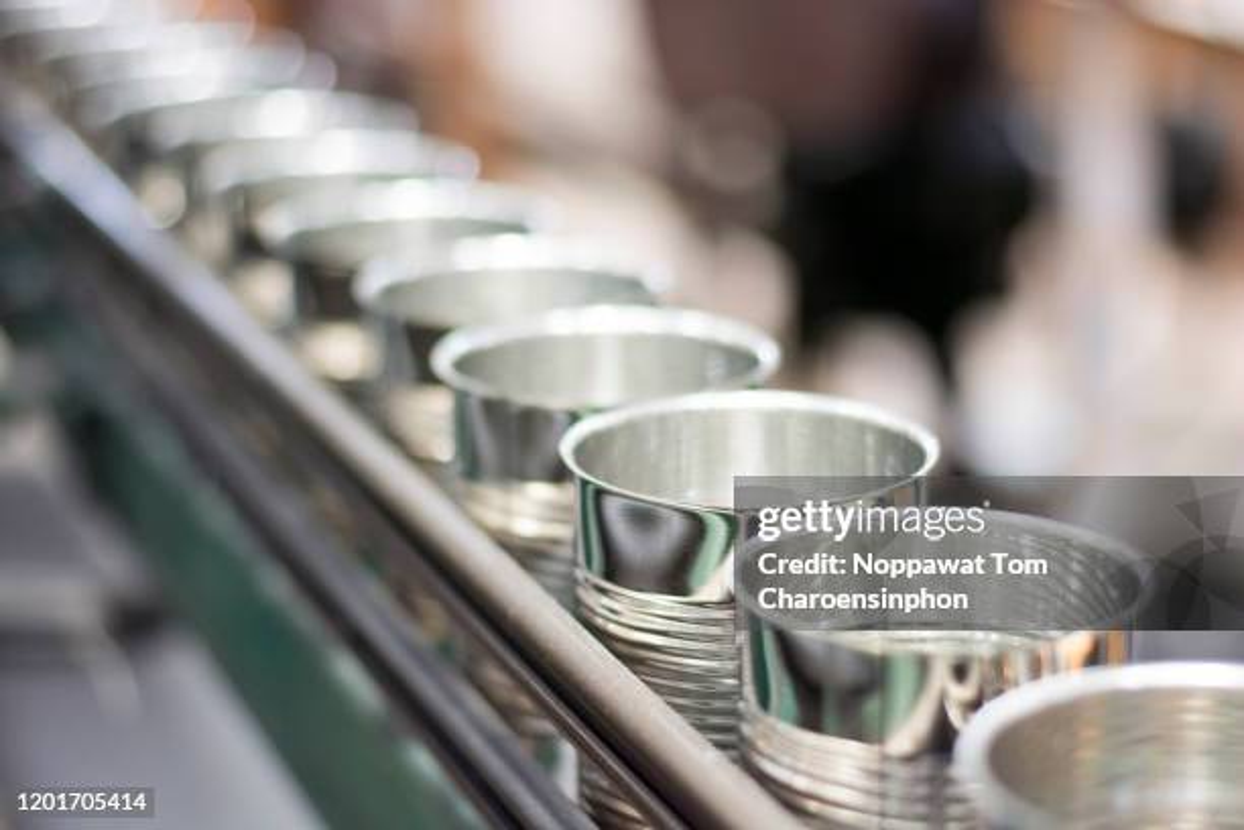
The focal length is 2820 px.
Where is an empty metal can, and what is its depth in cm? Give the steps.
Pixel: (562, 391)
Opposite edges: (460, 481), (724, 318)
Size in pixels = √((724 - 460)² + (481 - 318)²) = 310 px
Physical size ≈ 6.4 cm
Depth = focal length · physical size / size in pixels = 2820 · 6.4 / 310 = 58.2 cm
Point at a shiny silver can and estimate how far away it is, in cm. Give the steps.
Pixel: (478, 300)
Opposite edges: (377, 385), (604, 247)
Size in pixels = √((604 - 377)² + (385 - 247)²) = 266 px
Physical size ≈ 6.2 cm
Depth = focal length · physical size / size in pixels = 2820 · 6.2 / 266 = 65.7 cm
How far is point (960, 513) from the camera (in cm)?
49.0
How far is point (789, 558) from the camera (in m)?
0.475
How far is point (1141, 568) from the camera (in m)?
0.463
